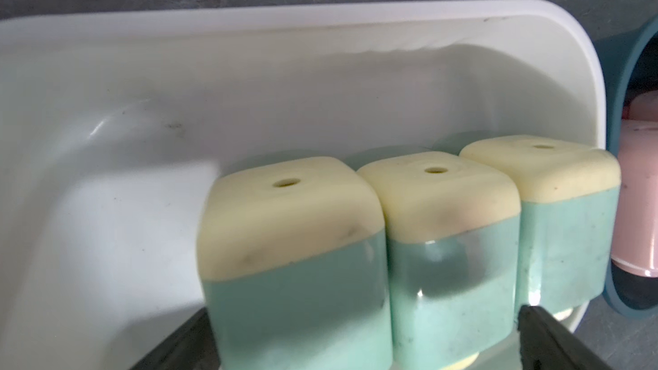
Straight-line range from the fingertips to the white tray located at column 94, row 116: 13.3 cm.
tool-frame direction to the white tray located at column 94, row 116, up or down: Up.
